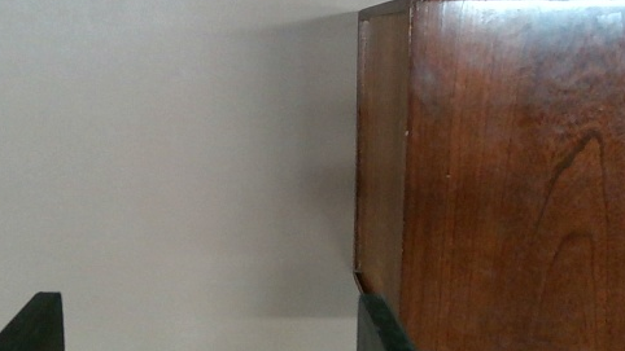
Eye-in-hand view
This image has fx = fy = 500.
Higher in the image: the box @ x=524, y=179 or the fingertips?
the box @ x=524, y=179
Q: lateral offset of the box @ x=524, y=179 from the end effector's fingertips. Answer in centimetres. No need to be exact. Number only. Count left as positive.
-25
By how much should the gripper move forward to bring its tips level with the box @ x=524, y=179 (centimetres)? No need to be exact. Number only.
26
